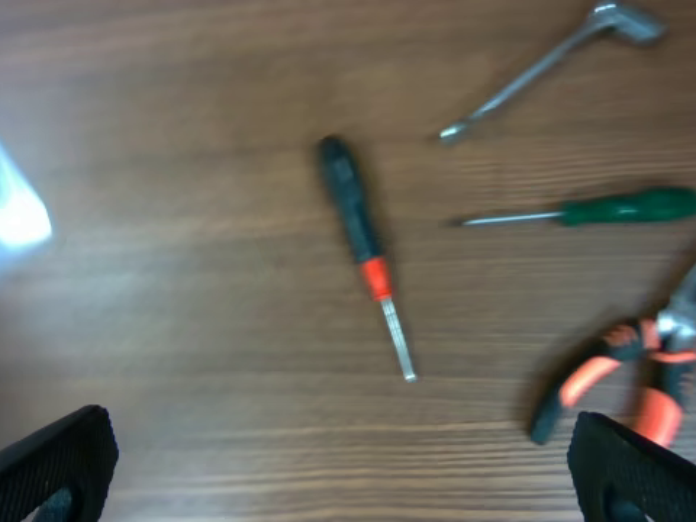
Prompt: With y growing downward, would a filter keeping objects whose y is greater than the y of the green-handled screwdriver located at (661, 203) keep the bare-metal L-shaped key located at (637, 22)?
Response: no

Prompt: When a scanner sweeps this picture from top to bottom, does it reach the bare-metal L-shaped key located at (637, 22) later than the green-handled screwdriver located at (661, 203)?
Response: no

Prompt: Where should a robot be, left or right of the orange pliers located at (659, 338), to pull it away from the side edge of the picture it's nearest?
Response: left

